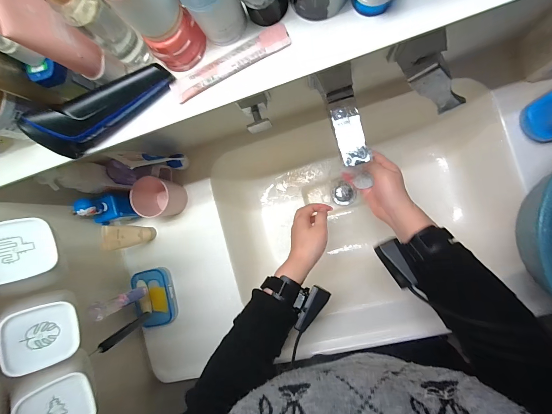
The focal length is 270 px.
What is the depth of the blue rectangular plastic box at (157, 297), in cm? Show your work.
Edges: (148, 269), (162, 325)
Actual size ≈ 11.9 cm
Apparent size = sqrt((162 - 148)^2 + (325 - 269)^2) = 58 px
Distance from the camera = focal length * actual size / apparent size = 270 * 11.9 / 58 = 55.4 cm
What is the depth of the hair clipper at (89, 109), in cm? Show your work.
Edges: (27, 137), (175, 78)
Actual size ≈ 16.2 cm
Apparent size = sqrt((175 - 27)^2 + (137 - 78)^2) = 159 px
Distance from the camera = focal length * actual size / apparent size = 270 * 16.2 / 159 = 27.5 cm
